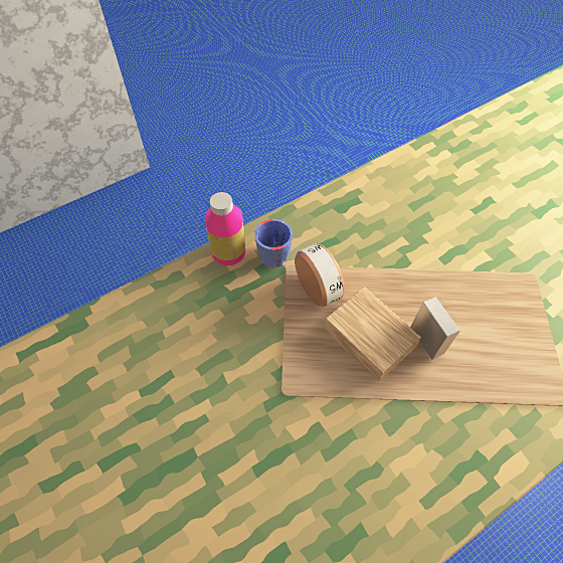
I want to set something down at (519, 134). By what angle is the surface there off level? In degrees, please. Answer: ~0°
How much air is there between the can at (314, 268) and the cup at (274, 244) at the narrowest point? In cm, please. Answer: ~1.8cm
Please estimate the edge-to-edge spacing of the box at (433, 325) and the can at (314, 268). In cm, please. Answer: ~10.1cm
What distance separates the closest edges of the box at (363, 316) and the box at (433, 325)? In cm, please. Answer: ~0.9cm
